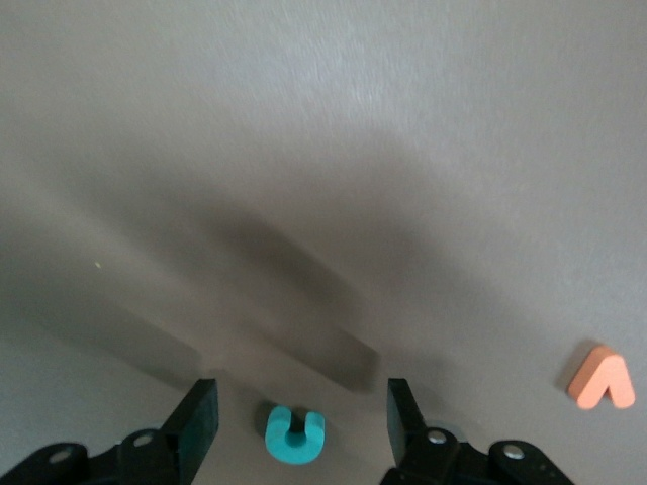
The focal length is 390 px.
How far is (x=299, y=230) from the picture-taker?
14.2 cm

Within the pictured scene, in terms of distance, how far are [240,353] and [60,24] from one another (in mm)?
129

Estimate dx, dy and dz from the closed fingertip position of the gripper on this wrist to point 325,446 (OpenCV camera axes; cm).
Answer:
(1.0, 2.4, 0.4)

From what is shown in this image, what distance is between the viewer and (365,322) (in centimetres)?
15.2

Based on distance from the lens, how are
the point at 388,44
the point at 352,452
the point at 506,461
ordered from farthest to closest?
the point at 352,452
the point at 388,44
the point at 506,461

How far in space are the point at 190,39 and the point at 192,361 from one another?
0.387 feet

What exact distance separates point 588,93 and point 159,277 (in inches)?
6.45

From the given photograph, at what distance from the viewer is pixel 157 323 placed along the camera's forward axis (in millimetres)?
153

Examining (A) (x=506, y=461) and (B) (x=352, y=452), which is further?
(B) (x=352, y=452)

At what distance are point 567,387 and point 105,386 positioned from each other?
0.191 meters

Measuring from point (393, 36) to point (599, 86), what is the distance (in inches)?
2.76

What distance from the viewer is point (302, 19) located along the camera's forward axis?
0.123 m

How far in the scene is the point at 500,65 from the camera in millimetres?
126

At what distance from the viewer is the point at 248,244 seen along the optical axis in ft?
0.472

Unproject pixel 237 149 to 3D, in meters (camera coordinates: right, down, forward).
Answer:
(-0.031, -0.034, 0.135)

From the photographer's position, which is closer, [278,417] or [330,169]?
[330,169]

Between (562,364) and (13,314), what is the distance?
219 millimetres

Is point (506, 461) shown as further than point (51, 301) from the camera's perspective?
No

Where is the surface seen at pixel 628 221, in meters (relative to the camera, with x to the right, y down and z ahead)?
(0.109, -0.009, 0.140)

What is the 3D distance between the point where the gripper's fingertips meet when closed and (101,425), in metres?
0.088

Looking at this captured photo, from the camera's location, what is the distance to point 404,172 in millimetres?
136

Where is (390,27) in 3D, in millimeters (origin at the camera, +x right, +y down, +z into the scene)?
(20, -70, 124)

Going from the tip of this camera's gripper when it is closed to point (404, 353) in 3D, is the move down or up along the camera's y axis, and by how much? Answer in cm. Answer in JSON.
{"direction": "up", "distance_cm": 2.0}

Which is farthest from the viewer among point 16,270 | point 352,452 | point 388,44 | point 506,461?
point 352,452

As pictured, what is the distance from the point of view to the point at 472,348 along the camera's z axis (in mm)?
155

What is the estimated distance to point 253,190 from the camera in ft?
0.454

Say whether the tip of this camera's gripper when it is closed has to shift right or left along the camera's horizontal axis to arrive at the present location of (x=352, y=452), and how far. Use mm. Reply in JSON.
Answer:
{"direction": "right", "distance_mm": 22}
